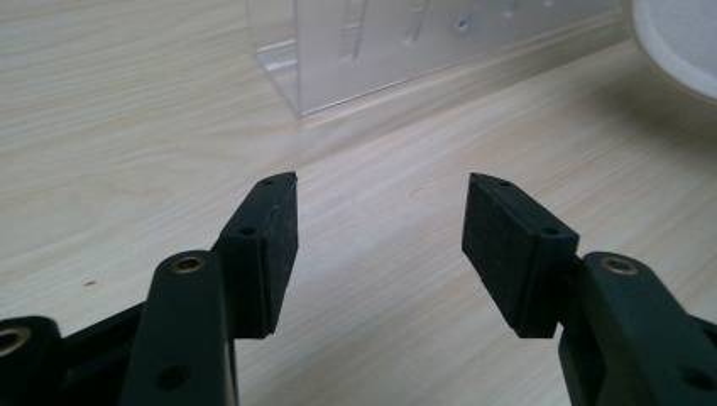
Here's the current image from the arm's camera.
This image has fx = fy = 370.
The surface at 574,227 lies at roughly 0.178 metres from the camera.
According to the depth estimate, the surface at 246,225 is 0.077 metres from the camera.
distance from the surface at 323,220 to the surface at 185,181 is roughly 0.067 metres
